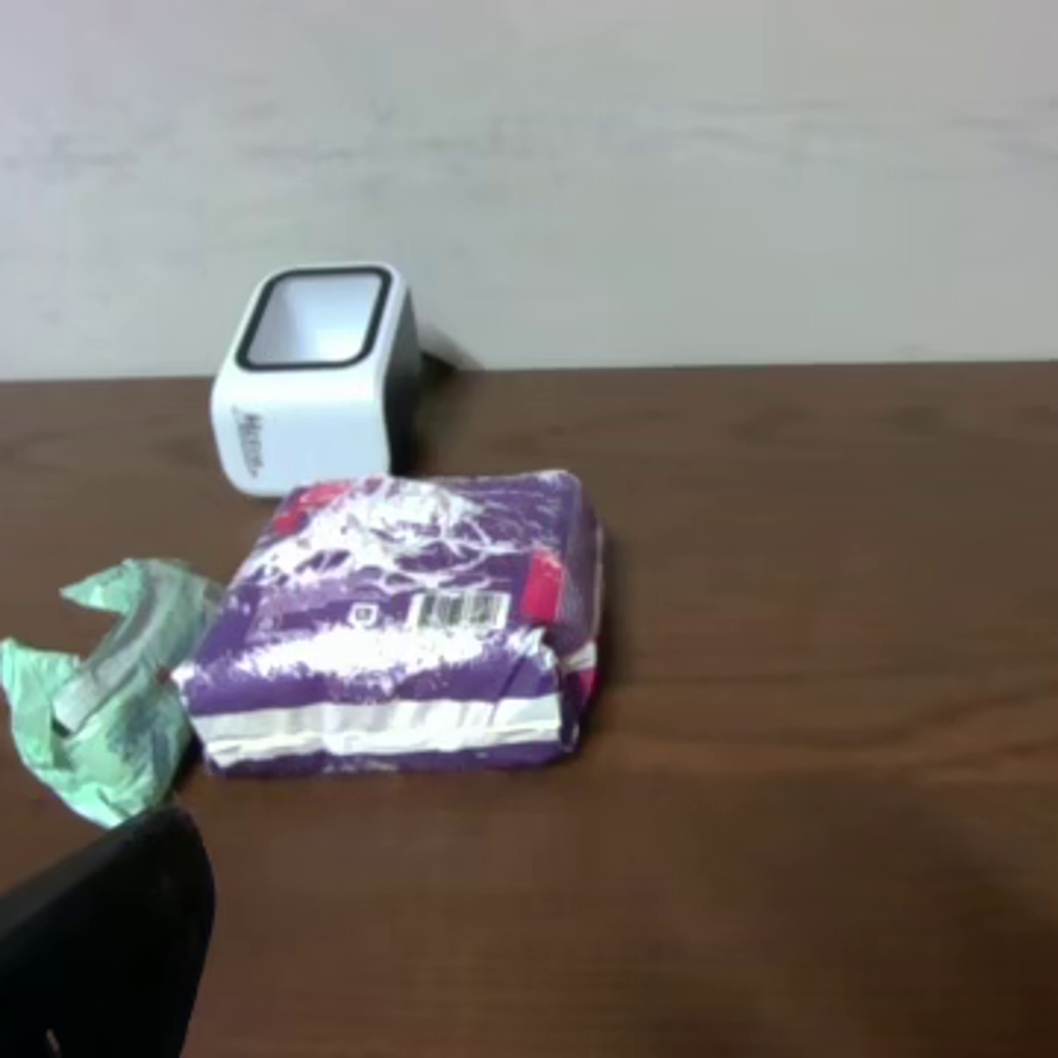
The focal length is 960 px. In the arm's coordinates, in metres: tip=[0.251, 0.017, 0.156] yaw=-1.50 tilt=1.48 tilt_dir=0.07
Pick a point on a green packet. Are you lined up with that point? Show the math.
Green packet: pixel (101, 724)
Going straight down, the gripper lands: below the image
Offset right in the image ≈ -0.186 m
Offset up in the image ≈ 0.165 m
Image right, in the arm's axes = (cos(yaw), sin(yaw)) = (cos(-1.50), sin(-1.50)) = (0.071, -0.997)
Image up, in the arm's axes = (-sin(yaw), cos(yaw)) = (0.997, 0.071)
Move = offset right * image right + offset up * image up = -0.186 * (0.071, -0.997) + 0.165 * (0.997, 0.071) = (0.151, 0.197) m
Goal = tip + move = (0.251, 0.017) + (0.151, 0.197) = (0.402, 0.214) m
Length of the move = sqrt(0.151^2 + 0.197^2) = 0.248 m
Lined up (within 0.02 m)? 0.248 >= 0.02, so no
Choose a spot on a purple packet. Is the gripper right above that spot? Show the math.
Purple packet: pixel (395, 650)
Going straight down, the gripper lands: below the image
Offset right in the image ≈ -0.091 m
Offset up in the image ≈ 0.176 m
Image right, in the arm's axes = (cos(yaw), sin(yaw)) = (cos(-1.50), sin(-1.50)) = (0.071, -0.997)
Image up, in the arm's axes = (-sin(yaw), cos(yaw)) = (0.997, 0.071)
Move = offset right * image right + offset up * image up = -0.091 * (0.071, -0.997) + 0.176 * (0.997, 0.071) = (0.169, 0.103) m
Goal = tip + move = (0.251, 0.017) + (0.169, 0.103) = (0.420, 0.120) m
Length of the move = sqrt(0.169^2 + 0.103^2) = 0.198 m
Lined up (within 0.02 m)? 0.198 >= 0.02, so no
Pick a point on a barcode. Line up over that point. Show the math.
Barcode: pixel (442, 606)
Going straight down, the gripper lands: below the image
Offset right in the image ≈ -0.078 m
Offset up in the image ≈ 0.192 m
Image right, in the arm's axes = (cos(yaw), sin(yaw)) = (cos(-1.50), sin(-1.50)) = (0.071, -0.997)
Image up, in the arm's axes = (-sin(yaw), cos(yaw)) = (0.997, 0.071)
Move = offset right * image right + offset up * image up = -0.078 * (0.071, -0.997) + 0.192 * (0.997, 0.071) = (0.186, 0.091) m
Goal = tip + move = (0.251, 0.017) + (0.186, 0.091) = (0.437, 0.108) m
Length of the move = sqrt(0.186^2 + 0.091^2) = 0.207 m
Already lined up (within 0.02 m)? 0.207 >= 0.02, so no
